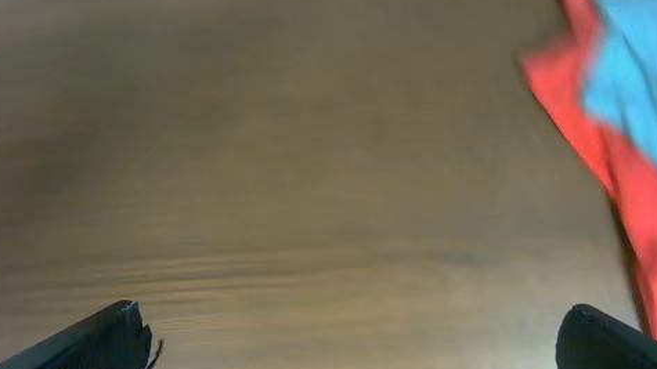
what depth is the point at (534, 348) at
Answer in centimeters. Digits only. 33.4
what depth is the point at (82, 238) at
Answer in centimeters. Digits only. 42.1
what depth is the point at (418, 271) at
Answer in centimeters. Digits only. 35.9
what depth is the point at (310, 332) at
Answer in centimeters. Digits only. 36.9
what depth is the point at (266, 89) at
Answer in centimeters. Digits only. 40.8
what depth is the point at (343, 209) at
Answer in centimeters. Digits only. 37.8
